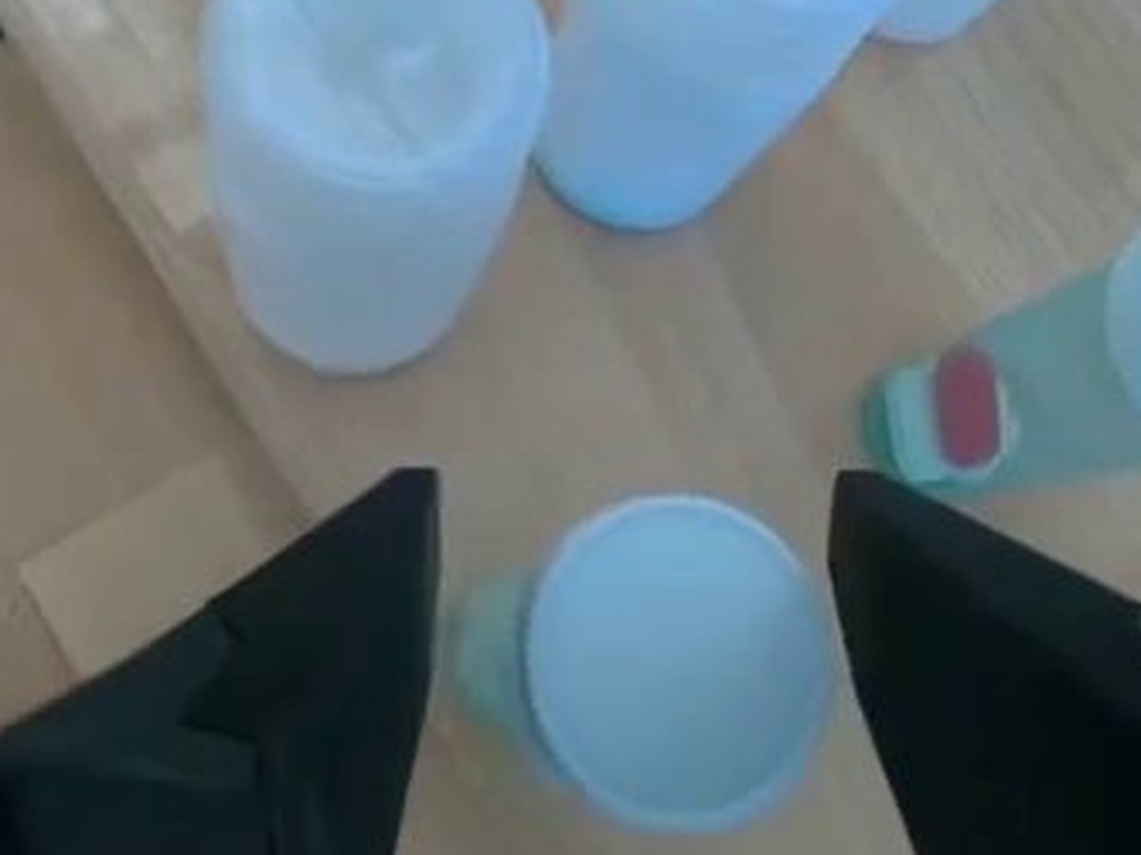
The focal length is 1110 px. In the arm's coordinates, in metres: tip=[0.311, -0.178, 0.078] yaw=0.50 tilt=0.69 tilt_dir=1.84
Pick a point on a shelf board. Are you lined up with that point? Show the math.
Shelf board: at (768, 342)
Where the gripper would land if lowered straight down: (632, 541)
Offset right in the image ≈ 0.033 m
Offset up in the image ≈ 0.037 m
Image right, in the arm's axes = (cos(yaw), sin(yaw)) = (cos(0.50), sin(0.50)) = (0.878, 0.479)
Image up, in the arm's axes = (-sin(yaw), cos(yaw)) = (-0.479, 0.878)
Move = offset right * image right + offset up * image up = 0.033 * (0.878, 0.479) + 0.037 * (-0.479, 0.878) = (0.011, 0.048) m
New position = tip + move = (0.311, -0.178) + (0.011, 0.048) = (0.322, -0.130) m
Length of the move = sqrt(0.011^2 + 0.048^2) = 0.049 m
Lined up (within 0.02 m)? 0.049 >= 0.02, so no
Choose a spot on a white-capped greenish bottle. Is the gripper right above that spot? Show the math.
White-capped greenish bottle: at (642, 665)
Where the gripper would land if lowered straight down: (632, 541)
Offset right in the image ≈ -0.004 m
Offset up in the image ≈ -0.012 m
Image right, in the arm's axes = (cos(yaw), sin(yaw)) = (cos(0.50), sin(0.50)) = (0.878, 0.479)
Image up, in the arm's axes = (-sin(yaw), cos(yaw)) = (-0.479, 0.878)
Move = offset right * image right + offset up * image up = -0.004 * (0.878, 0.479) + (-0.012) * (-0.479, 0.878) = (0.002, -0.012) m
New position = tip + move = (0.311, -0.178) + (0.002, -0.012) = (0.313, -0.190) m
Length of the move = sqrt(0.002^2 + (-0.012)^2) = 0.012 m
Lined up (within 0.02 m)? 0.012 < 0.02, so yes
